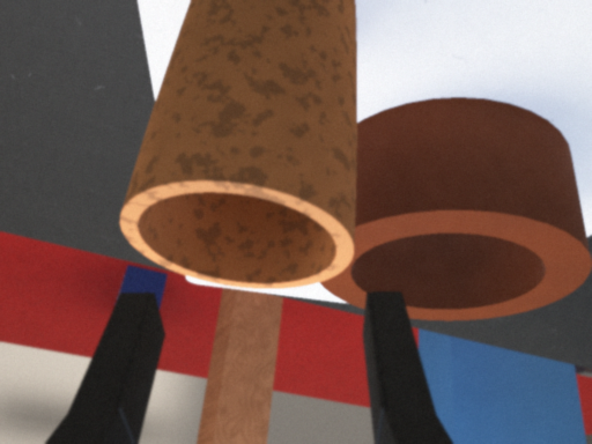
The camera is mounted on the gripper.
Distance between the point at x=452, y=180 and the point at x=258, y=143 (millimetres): 91 millimetres
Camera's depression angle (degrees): 29°
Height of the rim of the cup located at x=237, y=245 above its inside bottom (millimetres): 81 millimetres
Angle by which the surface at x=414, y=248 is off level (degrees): 90°
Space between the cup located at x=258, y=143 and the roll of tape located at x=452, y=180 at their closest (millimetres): 31 millimetres
